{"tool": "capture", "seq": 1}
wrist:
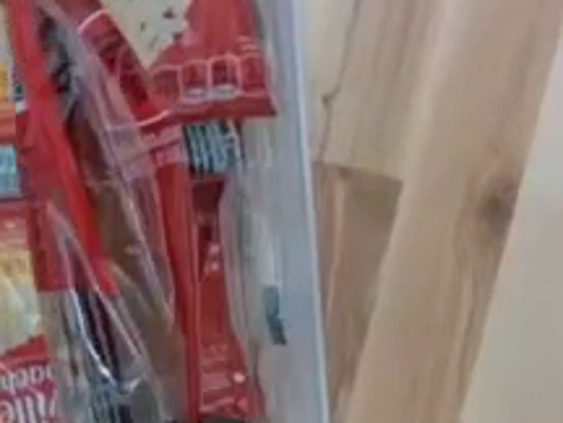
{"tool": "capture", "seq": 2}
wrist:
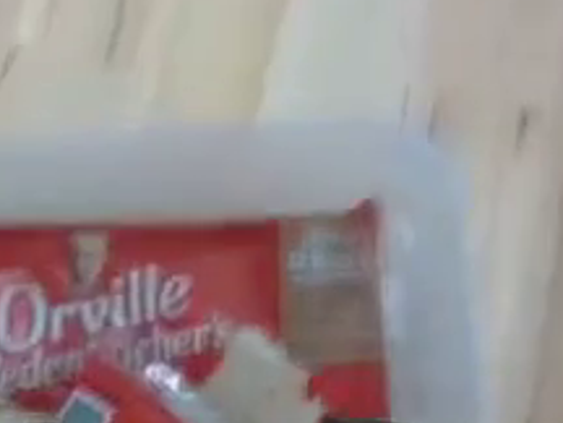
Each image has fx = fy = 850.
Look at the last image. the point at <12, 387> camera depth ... 20 cm
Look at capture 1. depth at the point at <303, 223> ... 33 cm
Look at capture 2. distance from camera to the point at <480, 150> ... 29 cm
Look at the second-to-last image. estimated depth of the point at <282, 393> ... 33 cm
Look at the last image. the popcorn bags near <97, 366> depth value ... 20 cm
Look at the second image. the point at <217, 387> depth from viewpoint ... 20 cm
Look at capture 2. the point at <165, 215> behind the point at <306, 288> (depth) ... 6 cm
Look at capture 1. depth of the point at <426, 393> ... 33 cm
